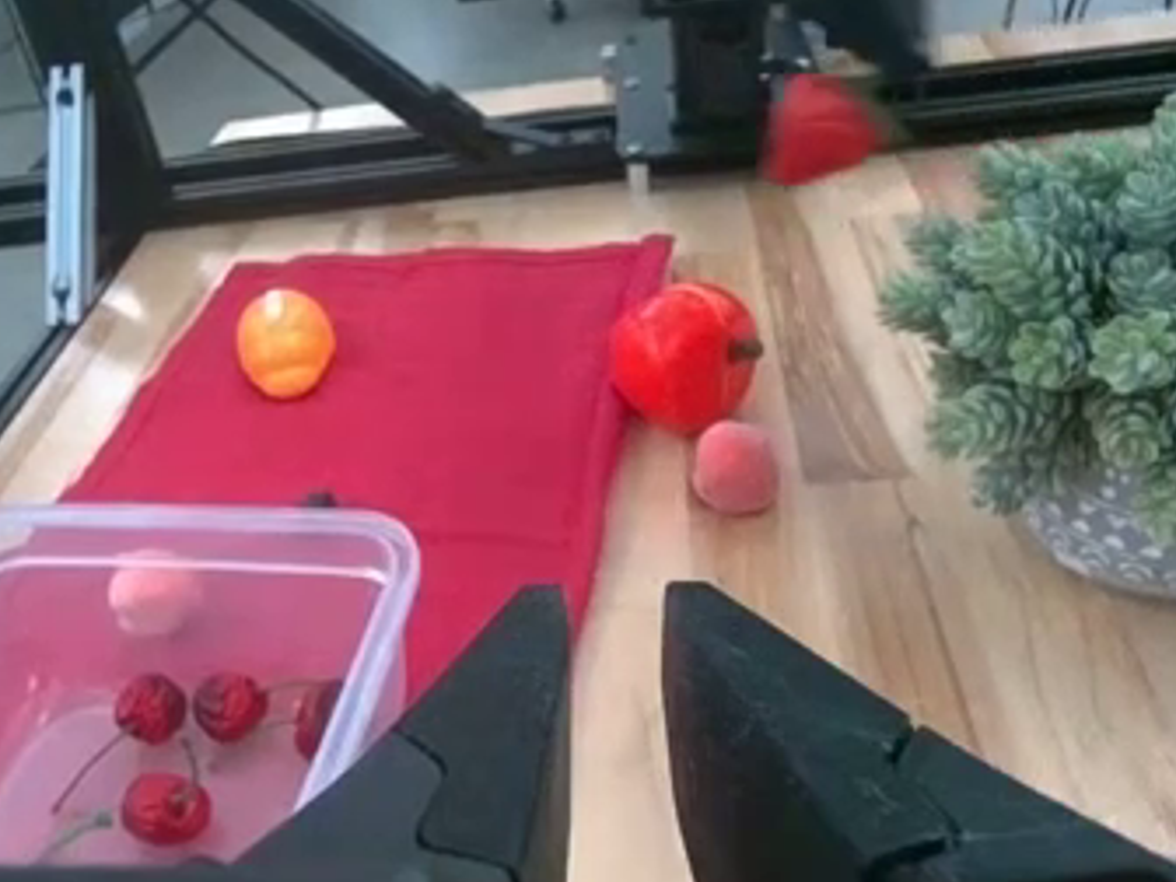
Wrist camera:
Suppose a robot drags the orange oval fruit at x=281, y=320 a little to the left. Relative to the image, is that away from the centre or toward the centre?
away from the centre
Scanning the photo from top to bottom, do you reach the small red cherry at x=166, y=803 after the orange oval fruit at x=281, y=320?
yes
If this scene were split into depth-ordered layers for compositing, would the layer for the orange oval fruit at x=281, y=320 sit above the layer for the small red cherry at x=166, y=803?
no
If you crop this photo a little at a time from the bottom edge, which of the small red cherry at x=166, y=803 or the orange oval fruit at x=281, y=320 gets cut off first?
the small red cherry
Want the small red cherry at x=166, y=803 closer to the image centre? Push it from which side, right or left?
left
